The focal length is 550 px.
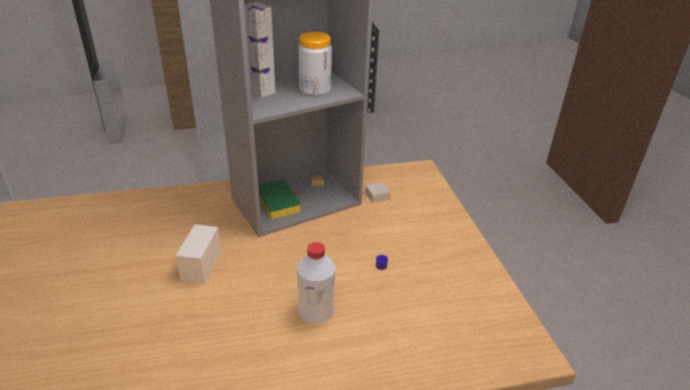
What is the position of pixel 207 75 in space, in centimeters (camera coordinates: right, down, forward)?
(-63.5, -55.2, 254.6)

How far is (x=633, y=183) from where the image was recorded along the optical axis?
8.573 ft

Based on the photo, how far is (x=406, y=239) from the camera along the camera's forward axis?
1185 millimetres

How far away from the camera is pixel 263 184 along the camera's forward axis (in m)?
1.28

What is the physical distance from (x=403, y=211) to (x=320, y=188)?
0.679ft

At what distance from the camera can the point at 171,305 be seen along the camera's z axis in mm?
1010

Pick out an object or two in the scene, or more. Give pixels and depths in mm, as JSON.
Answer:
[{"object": "sponge", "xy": [278, 199], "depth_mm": 1233}, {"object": "bottle", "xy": [316, 285], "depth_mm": 930}, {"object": "box", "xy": [259, 49], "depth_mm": 1043}, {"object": "block", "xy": [377, 192], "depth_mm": 1282}]

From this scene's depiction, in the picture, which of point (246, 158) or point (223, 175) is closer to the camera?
point (246, 158)

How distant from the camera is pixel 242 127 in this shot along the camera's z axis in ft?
3.47

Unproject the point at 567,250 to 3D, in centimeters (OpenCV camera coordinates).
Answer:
(103.8, 26.0, 256.6)

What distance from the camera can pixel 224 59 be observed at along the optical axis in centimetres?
104.1

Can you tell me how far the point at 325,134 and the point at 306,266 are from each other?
480 mm

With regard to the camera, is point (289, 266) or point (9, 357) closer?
point (9, 357)

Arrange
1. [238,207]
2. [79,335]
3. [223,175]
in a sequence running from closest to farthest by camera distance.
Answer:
[79,335] → [238,207] → [223,175]

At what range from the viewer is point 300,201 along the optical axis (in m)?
1.27

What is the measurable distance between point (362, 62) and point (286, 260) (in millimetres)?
425

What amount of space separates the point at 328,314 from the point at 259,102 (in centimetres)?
43.0

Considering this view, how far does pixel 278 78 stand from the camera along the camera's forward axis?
118.0 cm
